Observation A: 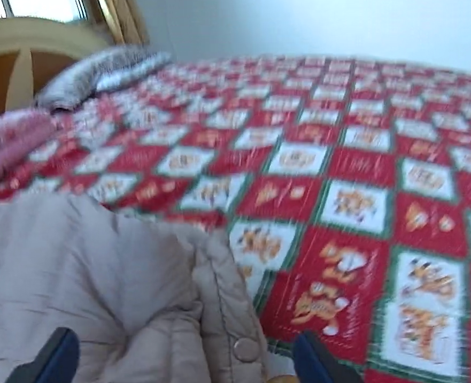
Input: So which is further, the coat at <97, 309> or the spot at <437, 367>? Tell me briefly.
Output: Farther: the spot at <437, 367>
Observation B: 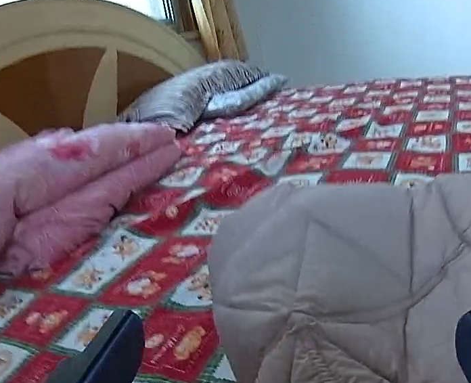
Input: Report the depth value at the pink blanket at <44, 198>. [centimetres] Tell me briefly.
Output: Close to 62.5 cm.
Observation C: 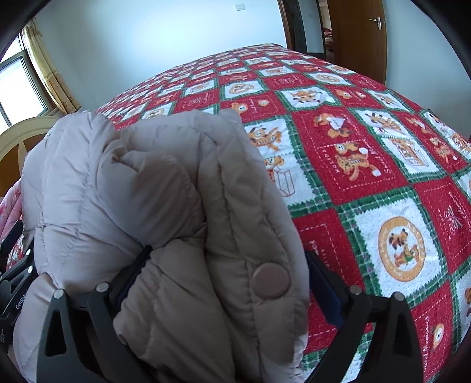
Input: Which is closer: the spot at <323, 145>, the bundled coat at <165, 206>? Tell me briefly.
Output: Going with the bundled coat at <165, 206>.
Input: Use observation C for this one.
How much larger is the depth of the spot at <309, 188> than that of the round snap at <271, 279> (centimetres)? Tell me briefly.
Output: Estimated 6.6 cm.
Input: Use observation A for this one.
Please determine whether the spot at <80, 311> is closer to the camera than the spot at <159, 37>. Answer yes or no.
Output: yes
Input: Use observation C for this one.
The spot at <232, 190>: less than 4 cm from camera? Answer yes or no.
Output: no
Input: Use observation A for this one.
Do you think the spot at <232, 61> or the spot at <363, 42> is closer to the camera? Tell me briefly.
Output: Closer: the spot at <232, 61>
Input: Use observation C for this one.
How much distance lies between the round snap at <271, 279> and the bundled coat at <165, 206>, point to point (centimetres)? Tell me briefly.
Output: Roughly 6.1 cm.
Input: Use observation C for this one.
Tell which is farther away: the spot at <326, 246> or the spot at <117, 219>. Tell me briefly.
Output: I'd go with the spot at <326, 246>.
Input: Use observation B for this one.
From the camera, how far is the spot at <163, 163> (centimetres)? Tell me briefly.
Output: Looks like 87.8 cm.
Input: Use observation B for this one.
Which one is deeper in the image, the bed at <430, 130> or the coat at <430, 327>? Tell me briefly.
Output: It would be the bed.
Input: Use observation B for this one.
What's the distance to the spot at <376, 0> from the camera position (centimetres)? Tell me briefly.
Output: Around 204.2 cm.
